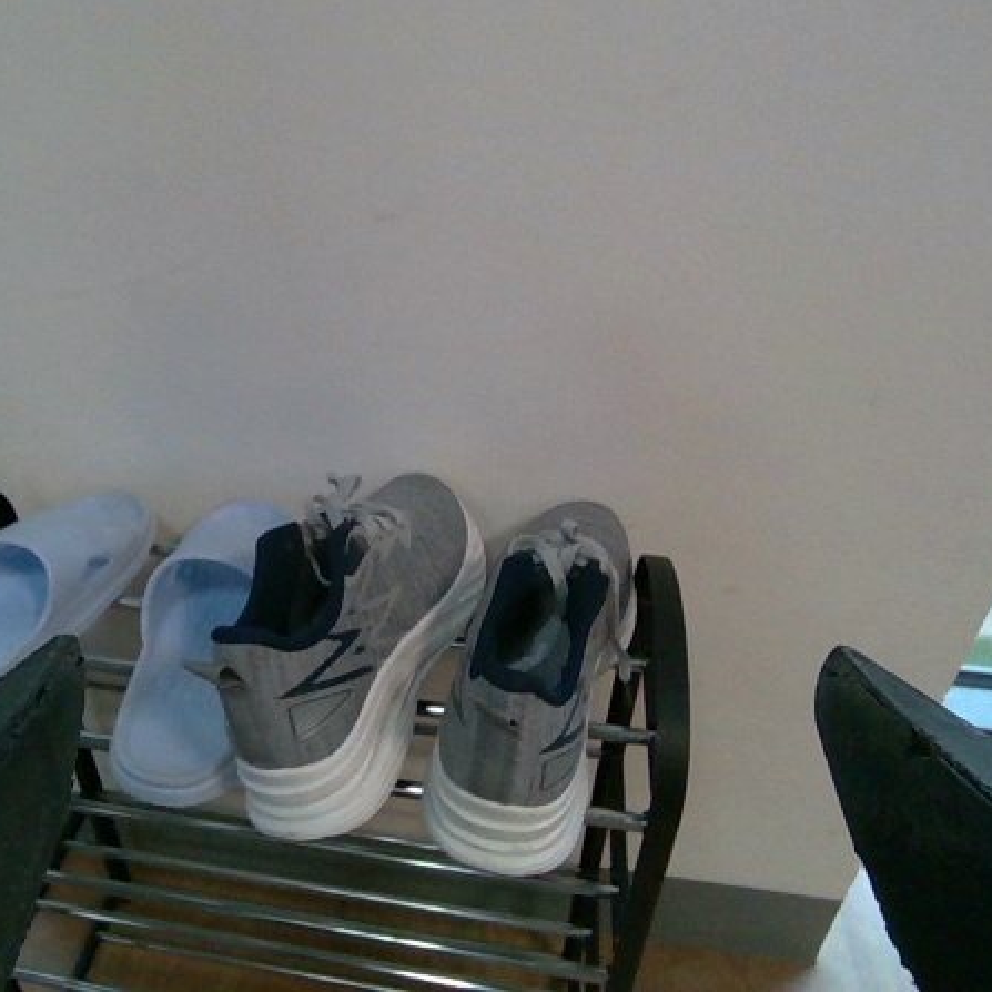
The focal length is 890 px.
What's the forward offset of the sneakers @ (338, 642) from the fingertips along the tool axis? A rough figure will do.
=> 11 in
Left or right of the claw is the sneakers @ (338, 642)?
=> left
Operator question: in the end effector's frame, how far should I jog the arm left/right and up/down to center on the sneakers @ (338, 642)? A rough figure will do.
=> left 1 in, down 9 in
